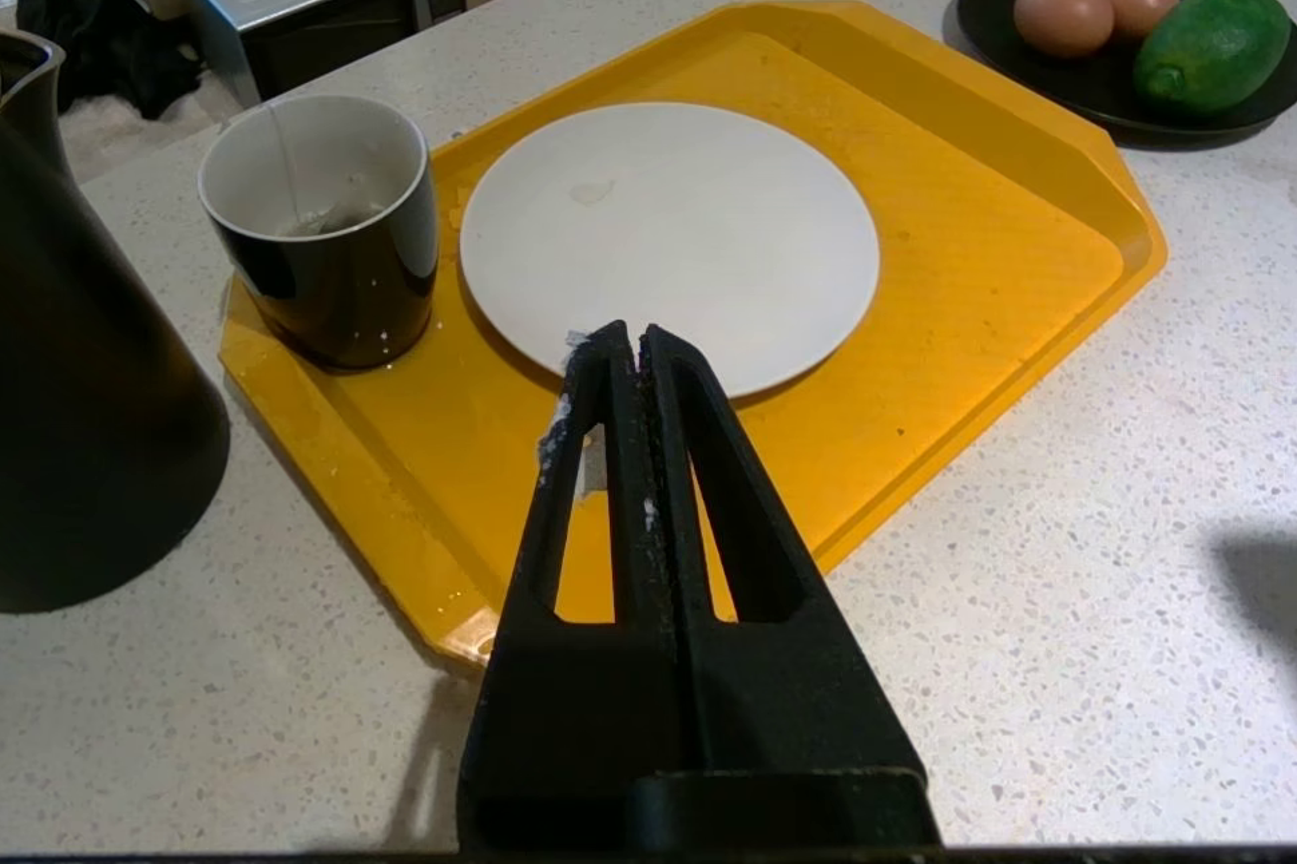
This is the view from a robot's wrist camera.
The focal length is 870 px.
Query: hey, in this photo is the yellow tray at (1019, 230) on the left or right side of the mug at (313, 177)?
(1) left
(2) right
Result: 2
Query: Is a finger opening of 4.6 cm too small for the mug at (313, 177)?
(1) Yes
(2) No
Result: 1
